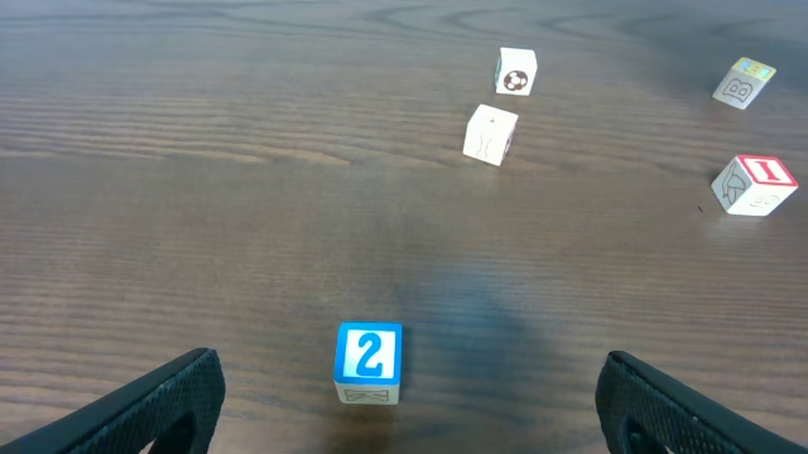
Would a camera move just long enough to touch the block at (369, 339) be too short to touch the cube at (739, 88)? yes
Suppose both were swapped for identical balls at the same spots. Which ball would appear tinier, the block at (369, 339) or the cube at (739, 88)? the cube
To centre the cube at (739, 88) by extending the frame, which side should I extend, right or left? right
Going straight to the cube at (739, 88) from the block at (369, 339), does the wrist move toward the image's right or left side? right
